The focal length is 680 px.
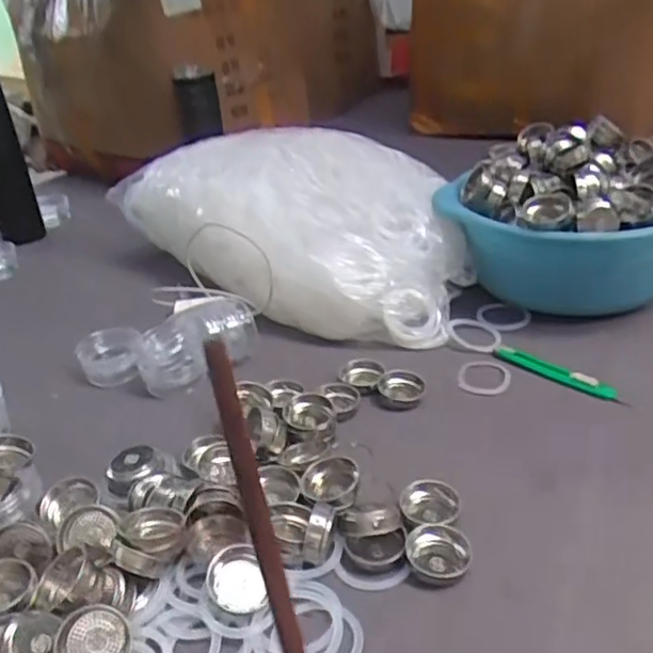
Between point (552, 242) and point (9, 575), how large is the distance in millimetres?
548

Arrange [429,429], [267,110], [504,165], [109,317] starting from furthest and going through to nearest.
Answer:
[267,110] → [109,317] → [504,165] → [429,429]

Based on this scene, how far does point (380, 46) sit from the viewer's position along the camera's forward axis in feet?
5.913

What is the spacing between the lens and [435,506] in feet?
1.717

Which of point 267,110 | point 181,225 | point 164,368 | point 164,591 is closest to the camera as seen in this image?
point 164,591

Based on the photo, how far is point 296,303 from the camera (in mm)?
744

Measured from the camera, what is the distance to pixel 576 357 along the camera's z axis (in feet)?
2.352

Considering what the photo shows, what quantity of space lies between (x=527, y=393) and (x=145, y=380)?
1.235 feet

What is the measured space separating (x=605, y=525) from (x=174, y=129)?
3.170 feet

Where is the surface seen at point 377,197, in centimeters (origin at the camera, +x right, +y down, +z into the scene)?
(5.9, -15.0, 78.9)

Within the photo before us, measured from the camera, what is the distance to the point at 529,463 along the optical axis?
56.2 cm

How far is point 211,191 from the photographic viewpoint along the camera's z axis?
824 millimetres

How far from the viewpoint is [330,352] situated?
2.431 ft

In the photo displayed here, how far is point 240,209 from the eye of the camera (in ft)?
2.586

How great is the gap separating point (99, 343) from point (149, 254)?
0.771 feet

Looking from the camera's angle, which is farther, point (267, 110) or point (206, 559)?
point (267, 110)

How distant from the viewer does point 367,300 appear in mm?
715

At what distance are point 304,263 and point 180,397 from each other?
7.51 inches

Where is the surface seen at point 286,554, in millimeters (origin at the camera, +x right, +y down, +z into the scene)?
(-28, 159, 473)

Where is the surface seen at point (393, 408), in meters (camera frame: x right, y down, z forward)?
(0.062, 0.076, 0.634)

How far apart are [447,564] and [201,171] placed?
22.38 inches

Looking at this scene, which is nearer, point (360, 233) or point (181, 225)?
point (360, 233)

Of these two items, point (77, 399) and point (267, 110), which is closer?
point (77, 399)
